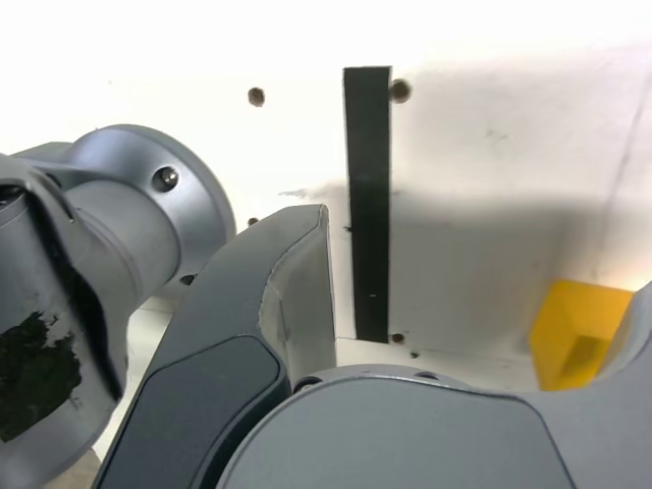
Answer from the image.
Question: Distance from camera to the spot at pixel (x=98, y=248) minus distance to the spot at pixel (x=48, y=196): what is it? Tell me briefly.
Answer: Around 2.4 centimeters, I think.

Question: Does the gap between the lens and the spot at pixel (x=143, y=194) exceed 39 centimeters?
Answer: no

Question: When you look at this photo, can you tell me which of the two, the spot at pixel (x=181, y=203) or the spot at pixel (x=429, y=75), is positioned farther away from the camera that took it? Tell me briefly.
Answer: Farther: the spot at pixel (x=181, y=203)

